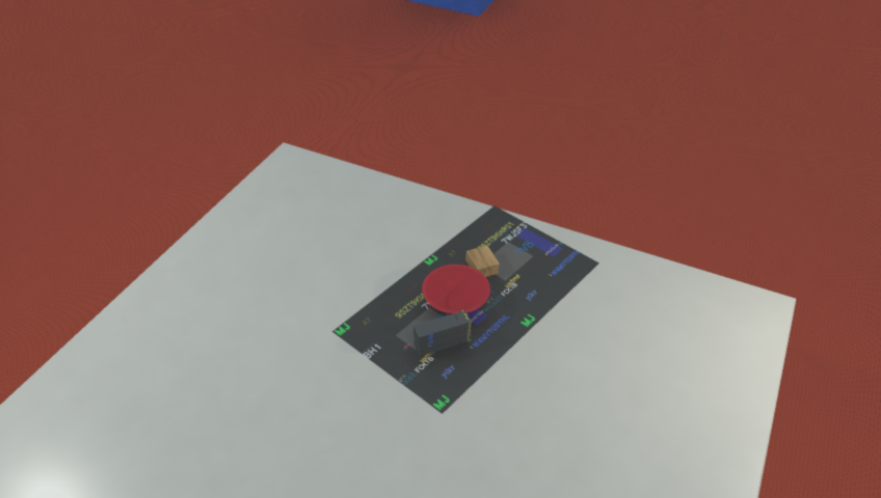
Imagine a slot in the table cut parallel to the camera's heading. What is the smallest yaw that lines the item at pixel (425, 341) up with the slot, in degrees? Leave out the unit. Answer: 68
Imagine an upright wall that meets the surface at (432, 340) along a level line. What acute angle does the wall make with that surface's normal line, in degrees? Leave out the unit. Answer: 90
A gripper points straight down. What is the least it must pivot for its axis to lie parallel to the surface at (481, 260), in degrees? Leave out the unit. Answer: 90
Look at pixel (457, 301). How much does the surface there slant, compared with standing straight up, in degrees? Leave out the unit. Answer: 90
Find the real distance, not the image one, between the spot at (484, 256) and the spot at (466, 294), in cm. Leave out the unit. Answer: 7.1
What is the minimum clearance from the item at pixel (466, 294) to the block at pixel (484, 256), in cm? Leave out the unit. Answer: 1.2
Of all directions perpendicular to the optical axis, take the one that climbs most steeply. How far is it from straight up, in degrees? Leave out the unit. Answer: 44
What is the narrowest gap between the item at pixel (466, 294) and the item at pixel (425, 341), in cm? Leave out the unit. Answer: 0.5
